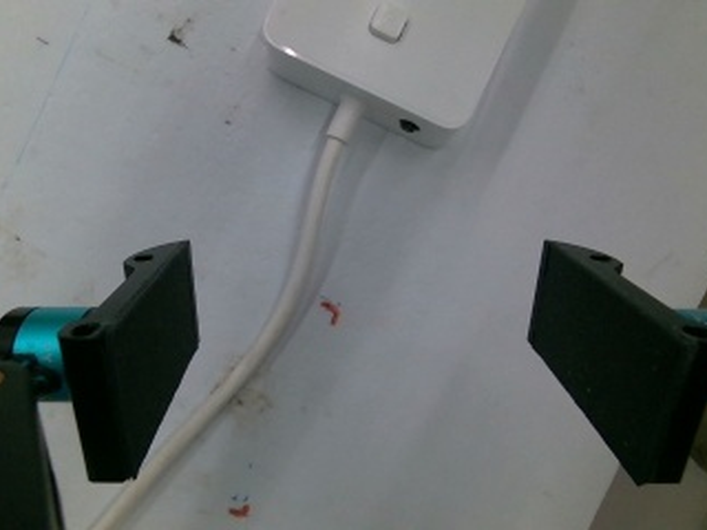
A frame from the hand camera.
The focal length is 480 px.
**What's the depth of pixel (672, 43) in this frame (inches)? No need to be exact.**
9 in.

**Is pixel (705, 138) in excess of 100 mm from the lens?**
Yes.

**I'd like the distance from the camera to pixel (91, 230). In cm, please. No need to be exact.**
20 cm.

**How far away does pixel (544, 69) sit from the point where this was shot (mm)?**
214 mm.

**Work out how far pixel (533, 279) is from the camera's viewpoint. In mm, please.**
215 mm.

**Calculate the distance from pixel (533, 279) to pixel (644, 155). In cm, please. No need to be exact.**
7 cm.

